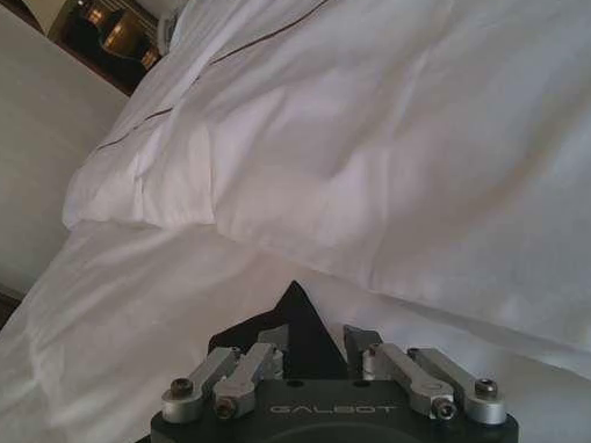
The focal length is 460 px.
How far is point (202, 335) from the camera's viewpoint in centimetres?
35.3

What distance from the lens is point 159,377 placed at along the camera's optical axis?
0.368 m

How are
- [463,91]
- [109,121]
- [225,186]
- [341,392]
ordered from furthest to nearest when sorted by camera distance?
[109,121] → [225,186] → [463,91] → [341,392]

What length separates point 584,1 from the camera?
147 millimetres

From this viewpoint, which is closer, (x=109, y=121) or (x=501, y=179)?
(x=501, y=179)

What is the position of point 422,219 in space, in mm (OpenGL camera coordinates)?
(49, 1, -175)

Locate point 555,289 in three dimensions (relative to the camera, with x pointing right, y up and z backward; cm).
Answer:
(7.4, -1.9, -12.8)

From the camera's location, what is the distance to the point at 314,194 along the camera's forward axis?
0.758 ft

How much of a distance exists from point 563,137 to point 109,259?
0.660 metres

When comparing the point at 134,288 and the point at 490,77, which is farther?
the point at 134,288

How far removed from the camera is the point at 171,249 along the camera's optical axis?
513 mm

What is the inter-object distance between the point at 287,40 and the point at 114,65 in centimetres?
329.1

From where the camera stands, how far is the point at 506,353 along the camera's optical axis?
0.163m

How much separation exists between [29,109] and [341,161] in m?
3.435

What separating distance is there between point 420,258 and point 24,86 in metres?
3.535

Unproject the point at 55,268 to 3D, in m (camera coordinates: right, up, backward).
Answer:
(-0.621, -0.122, -1.165)

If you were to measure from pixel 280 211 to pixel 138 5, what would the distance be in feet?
7.785

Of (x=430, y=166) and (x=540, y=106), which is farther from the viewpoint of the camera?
(x=430, y=166)

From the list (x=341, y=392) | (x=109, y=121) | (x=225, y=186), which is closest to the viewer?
(x=341, y=392)

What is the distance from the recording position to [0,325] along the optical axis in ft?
8.325

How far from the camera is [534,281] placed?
0.133 meters

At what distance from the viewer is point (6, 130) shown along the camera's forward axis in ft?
9.777

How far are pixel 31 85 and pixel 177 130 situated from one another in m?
3.186
